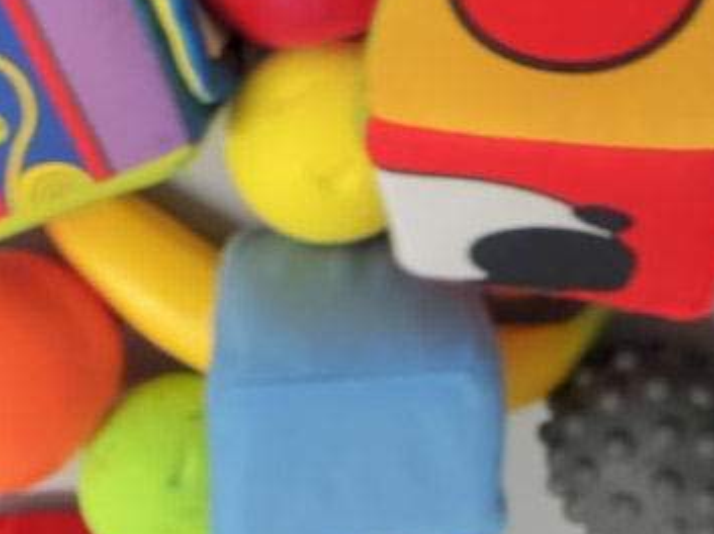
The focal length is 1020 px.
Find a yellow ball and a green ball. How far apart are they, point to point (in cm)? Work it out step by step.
Yellow ball: pixel (294, 140), depth ~ 27.2 cm
Green ball: pixel (146, 472), depth ~ 30.6 cm
Offset across the image ~ 10.9 cm
Depth offset = 30.6 - 27.2 = 3.4 cm
Straight-line distance = sqrt(offset across the image**2 + depth offset**2) = sqrt(10.9**2 + 3.4**2) = 11.4 cm
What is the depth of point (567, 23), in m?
0.201
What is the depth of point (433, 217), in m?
0.223
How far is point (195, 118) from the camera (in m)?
0.258
